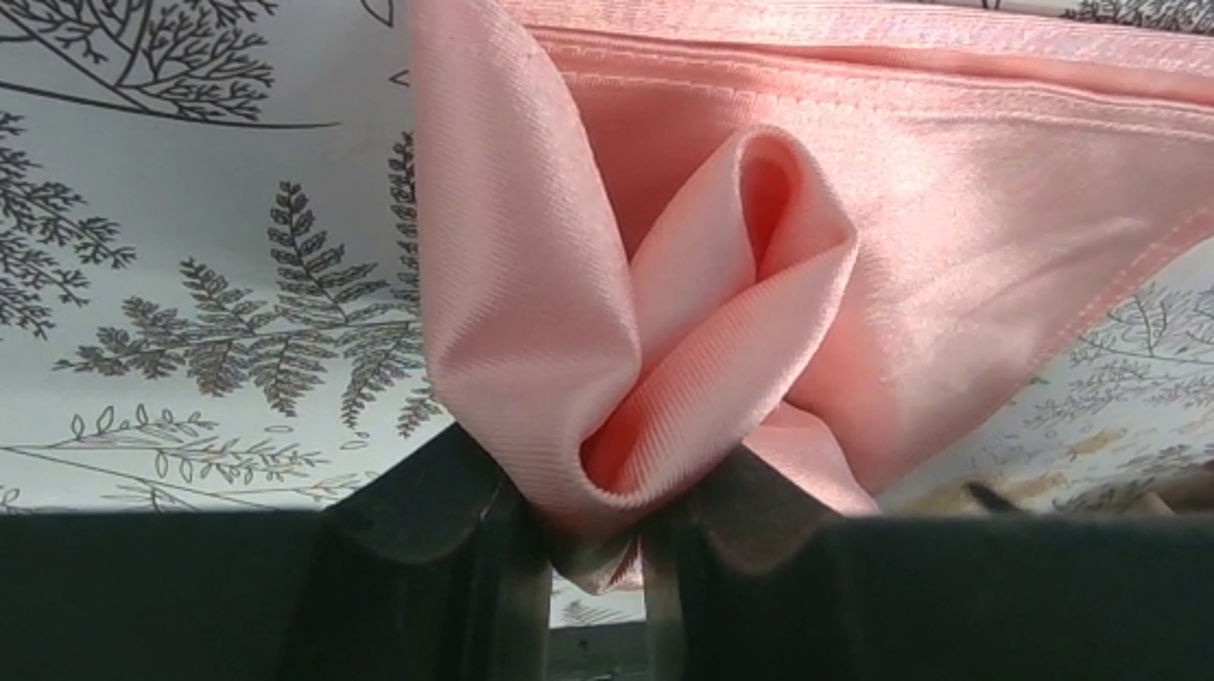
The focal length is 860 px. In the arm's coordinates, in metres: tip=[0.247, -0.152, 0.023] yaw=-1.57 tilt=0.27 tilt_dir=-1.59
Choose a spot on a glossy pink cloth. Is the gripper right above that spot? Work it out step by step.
Glossy pink cloth: at (802, 230)
Going straight down, the gripper lands at: (578, 312)
Gap right in the picture ≈ 0.031 m
Gap up in the picture ≈ 0.032 m
Picture right, in the arm's axes = (cos(yaw), sin(yaw)) = (cos(-1.57), sin(-1.57)) = (0.001, -1.000)
Picture up, in the arm's axes = (-sin(yaw), cos(yaw)) = (1.000, 0.001)
Move = gap right * picture right + gap up * picture up = 0.031 * (0.001, -1.000) + 0.032 * (1.000, 0.001) = (0.032, -0.031) m
Target = tip + move = (0.247, -0.152) + (0.032, -0.031) = (0.279, -0.183) m
Length of the move = sqrt(0.032^2 + (-0.031)^2) = 0.045 m
Lined up (within 0.02 m)? 0.045 >= 0.02, so no
